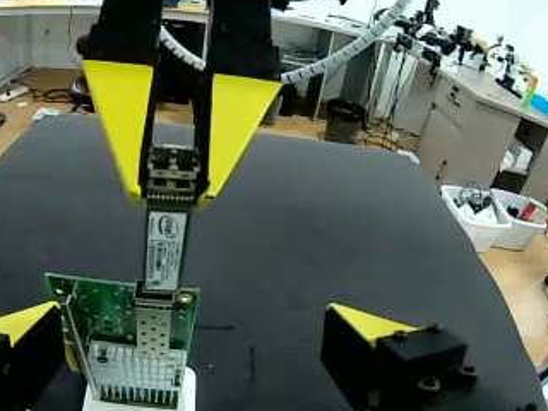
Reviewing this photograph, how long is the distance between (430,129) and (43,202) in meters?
2.035

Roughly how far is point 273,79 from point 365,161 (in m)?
0.490

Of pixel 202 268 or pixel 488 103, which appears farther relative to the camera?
pixel 488 103

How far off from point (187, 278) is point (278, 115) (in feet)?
7.825

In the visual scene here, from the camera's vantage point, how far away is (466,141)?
1.689 meters

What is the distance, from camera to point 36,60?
253.0cm

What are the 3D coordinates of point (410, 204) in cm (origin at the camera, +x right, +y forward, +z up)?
(20.9, 52.3, -0.2)

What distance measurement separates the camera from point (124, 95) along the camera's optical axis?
0.376ft

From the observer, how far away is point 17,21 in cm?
221.5

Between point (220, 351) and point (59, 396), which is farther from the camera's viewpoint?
point (220, 351)

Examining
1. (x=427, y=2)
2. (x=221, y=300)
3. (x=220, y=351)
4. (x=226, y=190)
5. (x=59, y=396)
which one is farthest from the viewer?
(x=427, y=2)

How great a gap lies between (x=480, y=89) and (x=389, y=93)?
888 millimetres

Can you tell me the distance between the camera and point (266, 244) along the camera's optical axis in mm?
394

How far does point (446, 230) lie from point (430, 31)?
1.728m

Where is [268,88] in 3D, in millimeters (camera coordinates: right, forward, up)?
(-1, 135, 45)

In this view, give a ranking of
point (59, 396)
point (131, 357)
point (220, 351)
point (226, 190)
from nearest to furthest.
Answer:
1. point (131, 357)
2. point (59, 396)
3. point (220, 351)
4. point (226, 190)

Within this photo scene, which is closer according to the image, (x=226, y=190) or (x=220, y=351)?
(x=220, y=351)

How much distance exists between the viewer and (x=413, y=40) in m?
1.989

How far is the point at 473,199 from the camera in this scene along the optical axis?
1.797 metres

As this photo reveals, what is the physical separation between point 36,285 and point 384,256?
1.236ft

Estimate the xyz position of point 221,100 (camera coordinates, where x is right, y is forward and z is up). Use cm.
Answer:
(-1.8, 12.7, 3.8)

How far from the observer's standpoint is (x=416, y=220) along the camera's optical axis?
19.50 inches

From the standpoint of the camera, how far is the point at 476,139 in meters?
1.687
